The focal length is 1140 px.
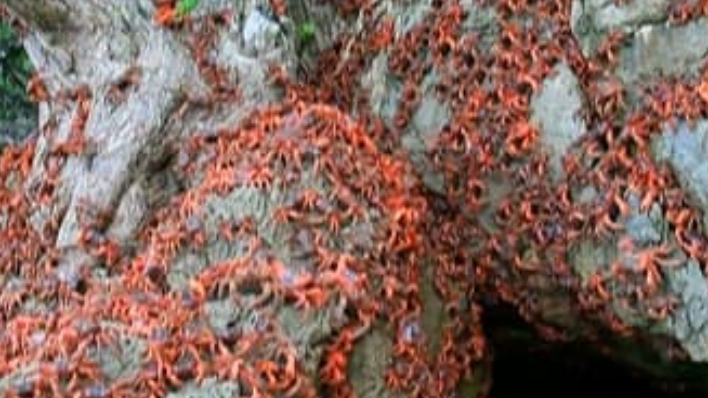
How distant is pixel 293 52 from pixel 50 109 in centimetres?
106

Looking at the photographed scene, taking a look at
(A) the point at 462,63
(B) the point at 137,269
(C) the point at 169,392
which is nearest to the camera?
(C) the point at 169,392

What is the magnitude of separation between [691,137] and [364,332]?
124cm

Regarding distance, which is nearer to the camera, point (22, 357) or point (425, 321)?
point (22, 357)

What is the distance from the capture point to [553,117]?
417 cm

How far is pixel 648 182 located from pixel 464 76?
995 millimetres

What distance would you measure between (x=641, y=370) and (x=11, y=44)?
15.9 feet

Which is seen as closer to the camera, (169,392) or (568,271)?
(169,392)

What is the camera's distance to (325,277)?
11.8 ft

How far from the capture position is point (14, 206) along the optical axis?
471 cm

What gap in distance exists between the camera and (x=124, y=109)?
14.8ft

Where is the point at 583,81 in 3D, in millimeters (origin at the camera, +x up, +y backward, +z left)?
(426, -4123, -828)

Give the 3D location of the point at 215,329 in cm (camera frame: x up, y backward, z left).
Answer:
(-39, -337, 41)

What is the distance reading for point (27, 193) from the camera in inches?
182

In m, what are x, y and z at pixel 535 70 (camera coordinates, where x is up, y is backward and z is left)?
(0.48, -4.27, -0.68)

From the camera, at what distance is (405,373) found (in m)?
3.87

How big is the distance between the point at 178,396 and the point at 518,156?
67.0 inches

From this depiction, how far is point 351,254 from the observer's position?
12.4 feet

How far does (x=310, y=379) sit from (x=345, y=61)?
80.4 inches

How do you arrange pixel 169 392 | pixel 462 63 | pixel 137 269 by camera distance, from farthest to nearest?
pixel 462 63 → pixel 137 269 → pixel 169 392

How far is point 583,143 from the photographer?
4038mm

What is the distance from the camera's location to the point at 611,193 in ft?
12.8

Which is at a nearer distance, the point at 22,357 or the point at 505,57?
the point at 22,357
